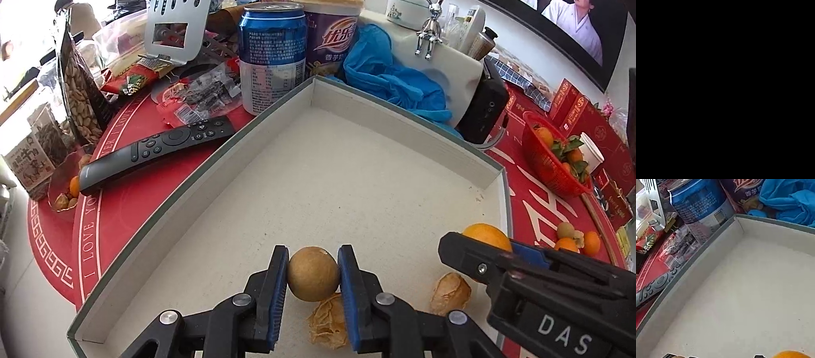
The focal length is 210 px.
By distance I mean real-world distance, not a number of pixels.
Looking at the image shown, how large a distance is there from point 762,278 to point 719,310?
0.056 meters

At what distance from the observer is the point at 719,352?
0.178m

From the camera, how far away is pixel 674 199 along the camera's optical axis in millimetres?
238

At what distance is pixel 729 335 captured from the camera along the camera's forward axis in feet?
0.609

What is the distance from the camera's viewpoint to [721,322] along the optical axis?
0.200 m

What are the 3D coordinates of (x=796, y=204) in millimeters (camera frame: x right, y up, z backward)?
(71, 72, -209)

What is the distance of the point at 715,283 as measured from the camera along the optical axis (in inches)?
9.54

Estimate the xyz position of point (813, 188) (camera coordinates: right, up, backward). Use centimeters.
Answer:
(9.2, 9.5, -20.8)

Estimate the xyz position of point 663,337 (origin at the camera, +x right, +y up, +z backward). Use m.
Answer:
(-0.080, -0.077, -0.236)

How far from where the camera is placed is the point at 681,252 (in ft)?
1.067

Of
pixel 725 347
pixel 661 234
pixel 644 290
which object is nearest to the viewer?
pixel 725 347

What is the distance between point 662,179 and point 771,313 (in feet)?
1.191

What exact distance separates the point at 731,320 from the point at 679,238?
0.658ft

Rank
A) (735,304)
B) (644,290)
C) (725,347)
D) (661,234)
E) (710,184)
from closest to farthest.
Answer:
(725,347) < (735,304) < (710,184) < (644,290) < (661,234)

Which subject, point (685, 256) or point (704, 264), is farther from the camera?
point (685, 256)

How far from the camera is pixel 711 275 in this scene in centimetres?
25.6

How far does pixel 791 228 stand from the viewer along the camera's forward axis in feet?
0.630

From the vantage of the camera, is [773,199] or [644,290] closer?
[773,199]

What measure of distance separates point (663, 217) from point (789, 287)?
0.748 feet

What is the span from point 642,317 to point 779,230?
0.776 feet

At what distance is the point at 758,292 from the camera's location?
0.657ft

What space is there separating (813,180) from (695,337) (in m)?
0.214
